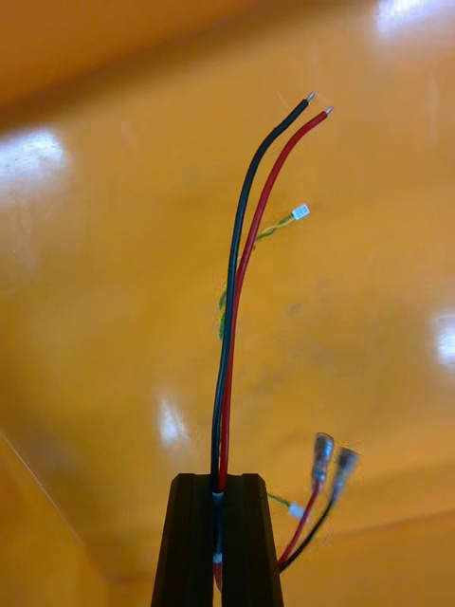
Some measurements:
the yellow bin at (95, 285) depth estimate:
16.2 cm
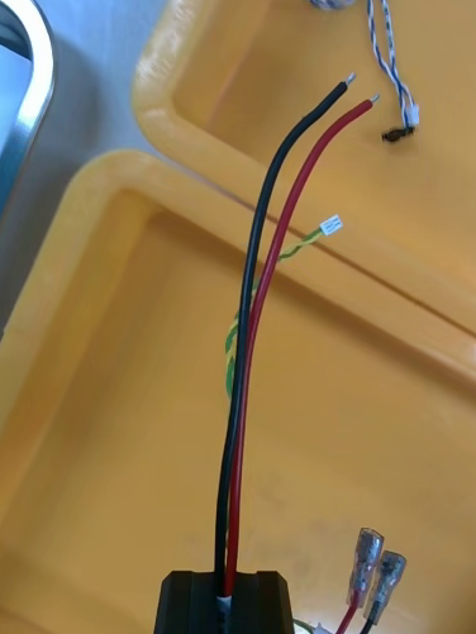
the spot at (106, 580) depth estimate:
29.3 cm
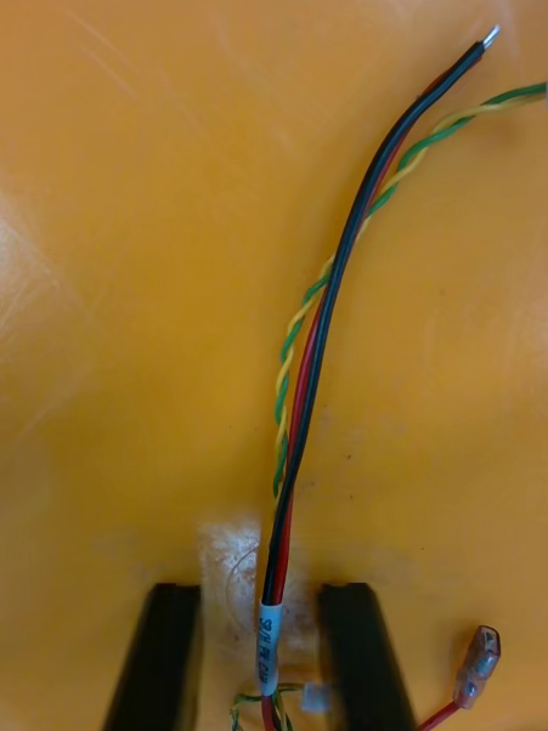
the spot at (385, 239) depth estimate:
7.8 cm
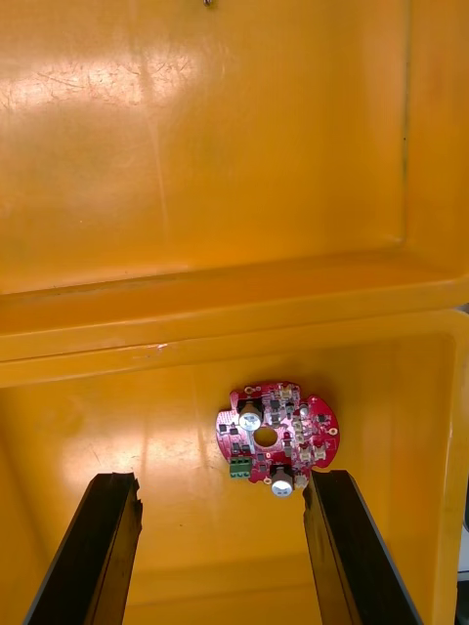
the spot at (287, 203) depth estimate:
24.2 cm
